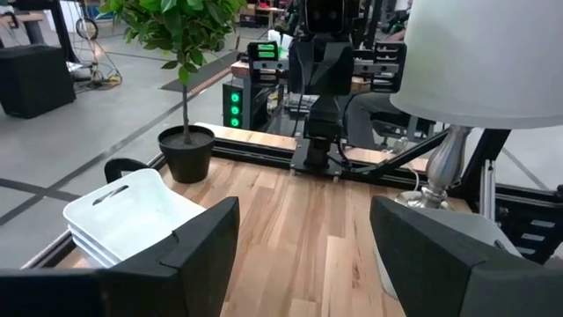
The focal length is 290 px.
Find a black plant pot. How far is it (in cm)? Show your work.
Position in the image: (188, 157)
Endpoints: (164, 154), (211, 154)
Size in the image = 211 − 164 = 47 px
Actual size ≈ 9.8 cm
Distance = focal length × actual size / size in the image = 290 × 9.8 / 47 = 60.5 cm
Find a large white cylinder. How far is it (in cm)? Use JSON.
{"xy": [484, 74], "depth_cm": 34.4}
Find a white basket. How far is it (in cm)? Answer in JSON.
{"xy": [127, 215], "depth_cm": 44.7}
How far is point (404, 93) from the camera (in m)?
0.427
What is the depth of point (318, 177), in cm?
71.9
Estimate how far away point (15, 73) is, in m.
2.688
